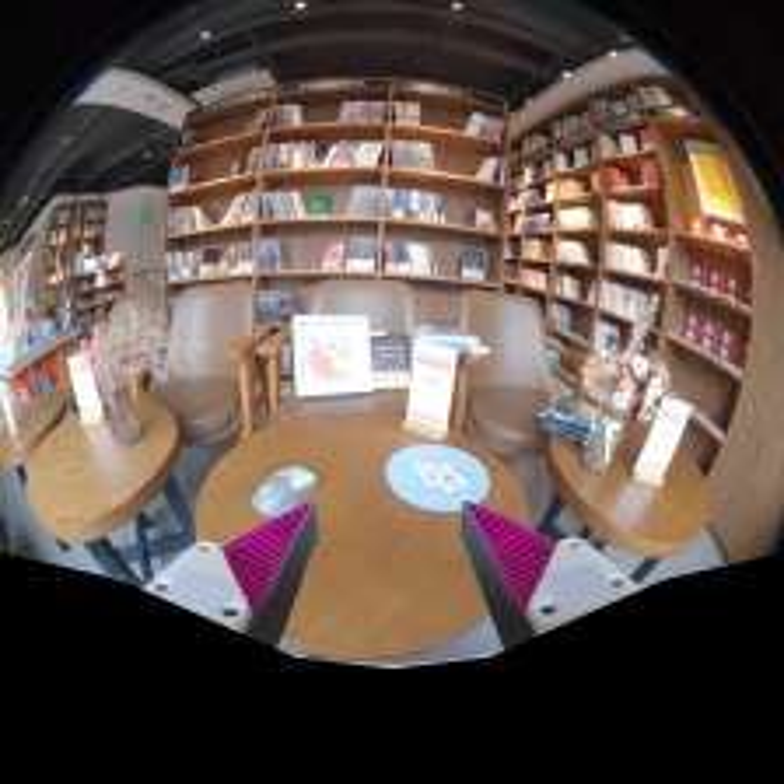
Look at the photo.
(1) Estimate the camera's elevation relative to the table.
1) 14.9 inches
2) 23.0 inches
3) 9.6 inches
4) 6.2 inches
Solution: 1
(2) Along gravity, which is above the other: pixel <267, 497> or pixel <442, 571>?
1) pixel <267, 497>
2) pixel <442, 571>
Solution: 1
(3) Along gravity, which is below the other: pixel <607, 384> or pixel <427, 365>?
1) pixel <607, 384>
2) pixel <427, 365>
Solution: 2
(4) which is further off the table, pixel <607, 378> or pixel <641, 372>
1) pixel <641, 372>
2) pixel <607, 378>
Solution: 1
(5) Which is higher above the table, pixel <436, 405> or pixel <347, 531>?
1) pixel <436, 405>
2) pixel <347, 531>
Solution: 1
